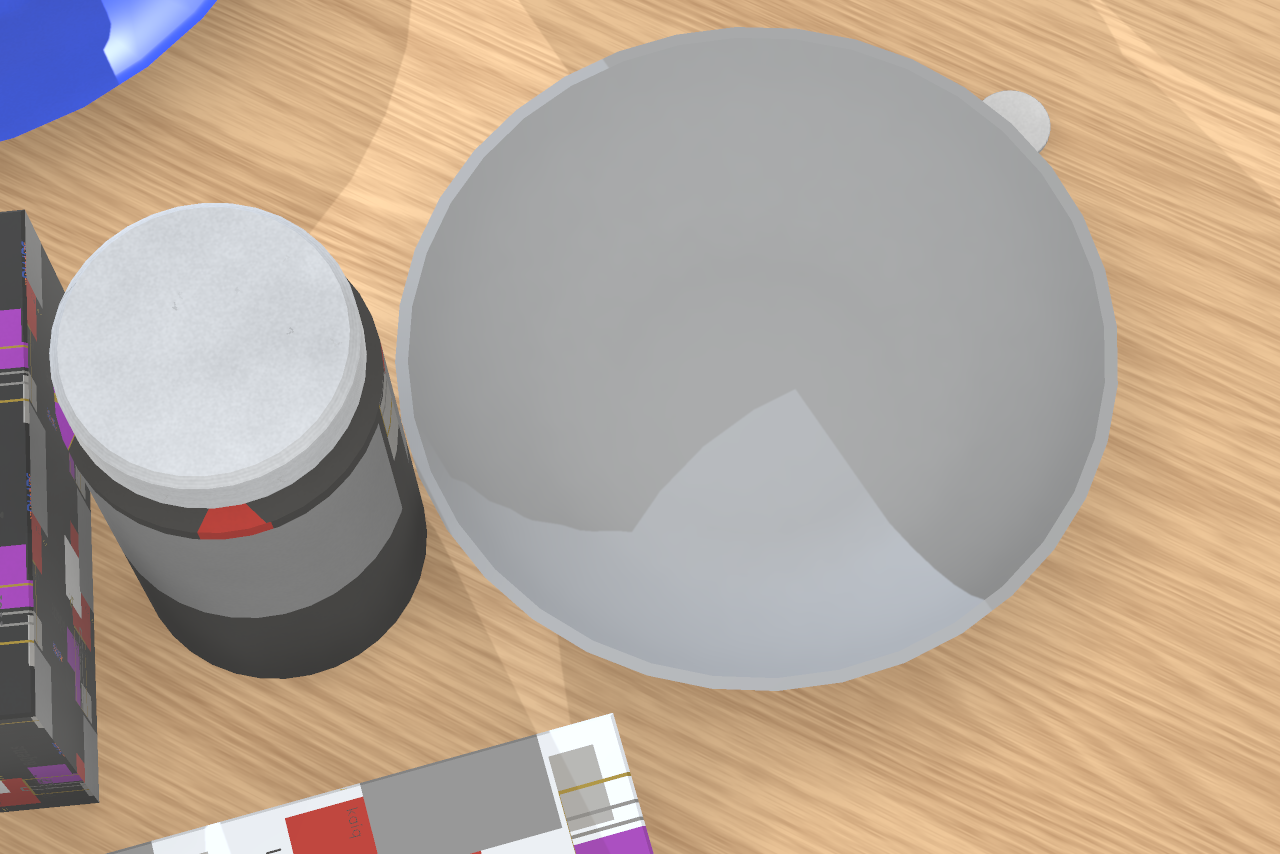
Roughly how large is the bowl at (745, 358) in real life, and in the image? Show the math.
Actual size ≈ 16.8 cm
Edge pixels: (396, 349), (1117, 368)
Size in pixels = √((1117 − 396)² + (368 − 349)²) = 721 px
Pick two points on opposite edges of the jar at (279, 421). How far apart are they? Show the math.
Actual size ≈ 6.7 cm
Edge pixels: (101, 511), (387, 368)
Size in pixels = √((387 − 101)² + (511 − 368)²) = 320 px
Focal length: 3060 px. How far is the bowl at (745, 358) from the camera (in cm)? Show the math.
Depth = focal length × actual size / size in pixels = 3060 × 16.8 / 721 = 71.3 cm
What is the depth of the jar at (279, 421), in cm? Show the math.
Depth = focal length × actual size / size in pixels = 3060 × 6.7 / 320 = 64.1 cm
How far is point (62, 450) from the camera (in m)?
0.710
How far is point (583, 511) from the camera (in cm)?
73.1
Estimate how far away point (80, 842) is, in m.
0.711
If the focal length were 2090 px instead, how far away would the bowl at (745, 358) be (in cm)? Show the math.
Depth = focal length × actual size / size in pixels = 2090 × 16.8 / 721 = 48.7 cm
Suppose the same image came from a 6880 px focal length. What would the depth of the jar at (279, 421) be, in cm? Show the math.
Depth = focal length × actual size / size in pixels = 6880 × 6.7 / 320 = 144.1 cm
